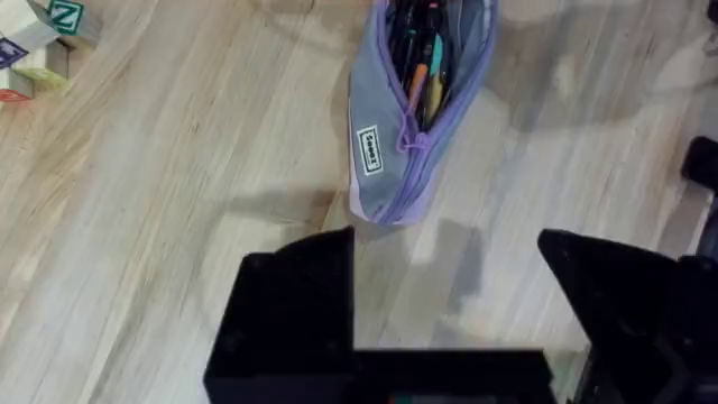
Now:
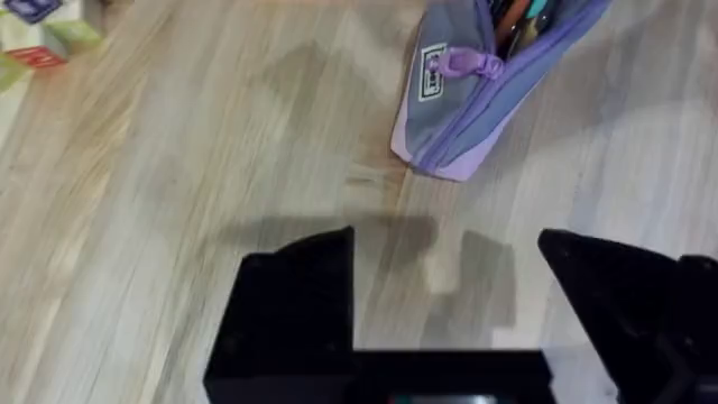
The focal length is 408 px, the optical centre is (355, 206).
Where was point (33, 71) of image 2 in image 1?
[2, 104]
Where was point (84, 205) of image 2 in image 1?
[43, 226]
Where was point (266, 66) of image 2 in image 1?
[211, 116]
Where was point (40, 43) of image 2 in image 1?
[7, 85]
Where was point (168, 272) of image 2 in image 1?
[114, 288]
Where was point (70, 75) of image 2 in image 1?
[36, 109]
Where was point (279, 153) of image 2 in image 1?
[217, 193]
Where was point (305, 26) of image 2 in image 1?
[248, 83]
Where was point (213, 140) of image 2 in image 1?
[160, 178]
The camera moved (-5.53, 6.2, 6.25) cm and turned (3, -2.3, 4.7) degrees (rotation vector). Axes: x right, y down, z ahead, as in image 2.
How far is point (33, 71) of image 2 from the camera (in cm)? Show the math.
Same point in image 1: (2, 104)
Lens distortion: small
Corrected for the turn = (2, 104) rotated by (-3, 2.3, -4.7) degrees = (27, 157)
Disparity in y = 157 − 71 = 86 px
Pixels from centre = 157 − 206 = -49 px
Depth = (focal length × move down − pixels from centre × move ahead) ÷ disparity = (408 × 6.2 − (-49) × 6.25) ÷ 86 = (2529.6 − (-306.25)) ÷ 86 = 2835.85 ÷ 86 = 33.0 cm
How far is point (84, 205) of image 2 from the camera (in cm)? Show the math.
Same point in image 1: (43, 226)
Lens distortion: small
Corrected for the turn = (43, 226) rotated by (-3, 2.3, -4.7) degrees = (70, 271)
Disparity in y = 271 − 205 = 66 px
Pixels from centre = 271 − 206 = 65 px
Depth = (focal length × move down − pixels from centre × move ahead) ÷ disparity = (408 × 6.2 − 65 × 6.25) ÷ 66 = (2529.6 − 406.25) ÷ 66 = 2123.35 ÷ 66 = 32.2 cm
